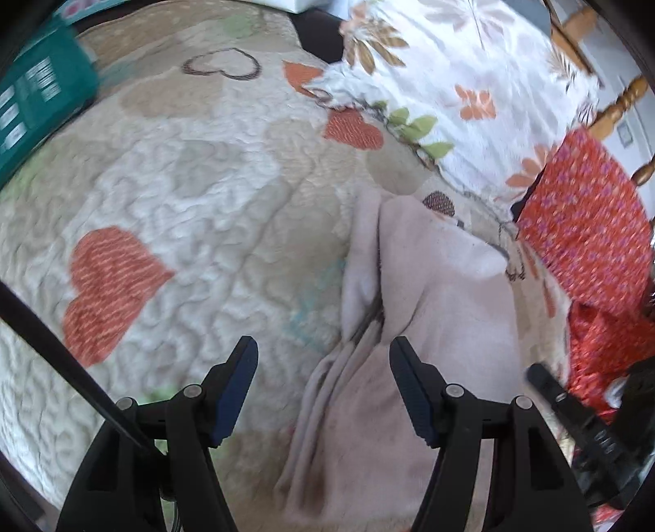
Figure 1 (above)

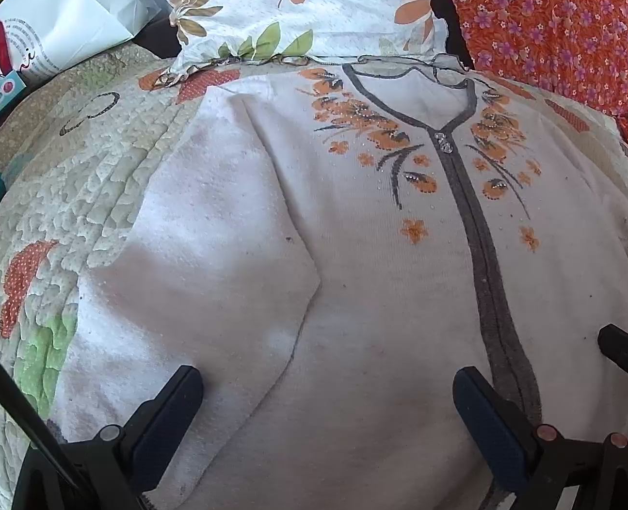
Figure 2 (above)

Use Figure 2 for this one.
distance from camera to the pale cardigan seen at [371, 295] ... 14.4 cm
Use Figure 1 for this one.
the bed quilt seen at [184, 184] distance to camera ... 16.5 cm
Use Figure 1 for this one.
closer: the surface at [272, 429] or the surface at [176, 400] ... The surface at [176, 400]
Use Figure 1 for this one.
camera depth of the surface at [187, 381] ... 12.0 cm
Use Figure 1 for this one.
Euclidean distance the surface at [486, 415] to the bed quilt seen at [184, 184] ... 22.5 cm
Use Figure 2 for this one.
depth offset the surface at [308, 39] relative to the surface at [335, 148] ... 11.0 cm
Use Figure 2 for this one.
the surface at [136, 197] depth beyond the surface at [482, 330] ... 8.3 cm
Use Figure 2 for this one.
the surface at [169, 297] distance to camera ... 14.5 cm
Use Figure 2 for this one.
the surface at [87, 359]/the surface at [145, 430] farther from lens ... The surface at [87, 359]
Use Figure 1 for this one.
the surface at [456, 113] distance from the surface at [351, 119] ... 15.6 cm
